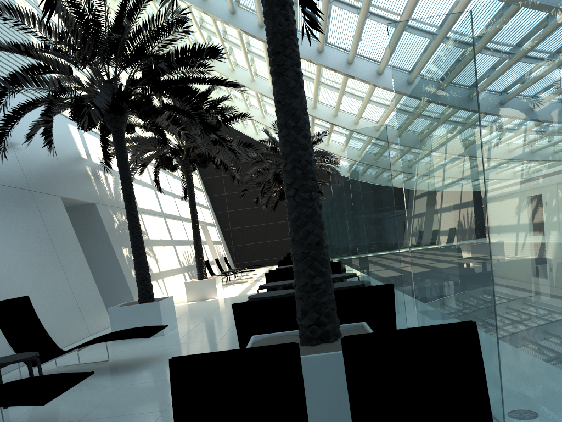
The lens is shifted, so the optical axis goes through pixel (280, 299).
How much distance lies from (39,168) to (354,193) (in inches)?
323

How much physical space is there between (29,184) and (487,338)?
393 inches

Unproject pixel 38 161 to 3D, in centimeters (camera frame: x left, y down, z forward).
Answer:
(549, -313, 1083)

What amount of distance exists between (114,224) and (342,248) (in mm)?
8169

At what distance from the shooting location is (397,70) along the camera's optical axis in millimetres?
2954

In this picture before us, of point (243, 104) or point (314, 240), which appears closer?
point (314, 240)

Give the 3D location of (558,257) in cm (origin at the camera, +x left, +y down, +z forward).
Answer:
(-131, -20, 227)

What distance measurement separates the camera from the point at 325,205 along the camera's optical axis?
450 inches

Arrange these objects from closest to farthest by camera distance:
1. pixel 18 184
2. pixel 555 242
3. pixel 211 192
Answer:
pixel 555 242 < pixel 18 184 < pixel 211 192

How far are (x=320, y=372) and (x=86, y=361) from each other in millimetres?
5461

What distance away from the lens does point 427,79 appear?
2956 mm

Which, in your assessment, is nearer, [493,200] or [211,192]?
[493,200]

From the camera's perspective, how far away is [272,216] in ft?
110

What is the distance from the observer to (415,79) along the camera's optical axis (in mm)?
2957

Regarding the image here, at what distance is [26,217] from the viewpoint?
951 centimetres

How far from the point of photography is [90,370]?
6.82 meters

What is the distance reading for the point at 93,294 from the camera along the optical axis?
11153 millimetres

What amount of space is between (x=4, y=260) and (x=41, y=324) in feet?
6.45

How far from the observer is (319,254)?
3.58m

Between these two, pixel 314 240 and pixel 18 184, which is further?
pixel 18 184

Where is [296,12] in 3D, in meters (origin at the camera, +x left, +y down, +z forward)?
(-0.44, -8.07, 13.46)

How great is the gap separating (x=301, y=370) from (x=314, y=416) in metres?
0.84

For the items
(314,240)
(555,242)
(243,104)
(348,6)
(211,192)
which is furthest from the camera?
(211,192)
